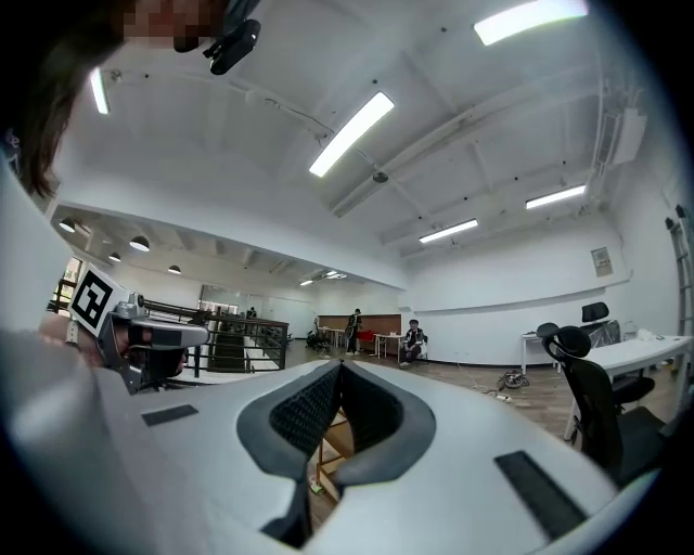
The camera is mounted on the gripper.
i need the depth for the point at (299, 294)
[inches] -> Around 283.1 in.
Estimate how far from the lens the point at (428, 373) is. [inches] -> Around 121.6 in.
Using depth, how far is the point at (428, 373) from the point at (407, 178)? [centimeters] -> Around 389.8 cm.
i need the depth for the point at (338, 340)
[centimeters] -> Around 651.0 cm.
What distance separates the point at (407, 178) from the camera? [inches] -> Around 92.8 in.
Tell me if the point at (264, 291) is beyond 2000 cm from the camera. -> No.
